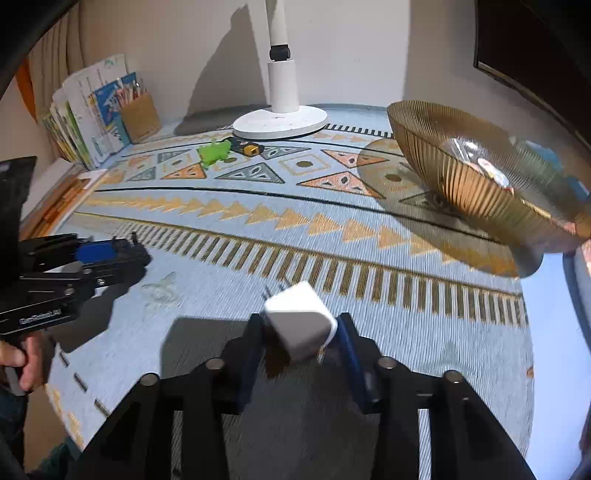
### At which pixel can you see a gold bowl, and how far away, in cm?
[480, 177], 10 centimeters

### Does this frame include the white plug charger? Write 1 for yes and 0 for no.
1

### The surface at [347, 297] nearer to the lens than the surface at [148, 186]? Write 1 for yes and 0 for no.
1

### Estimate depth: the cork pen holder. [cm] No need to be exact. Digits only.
38

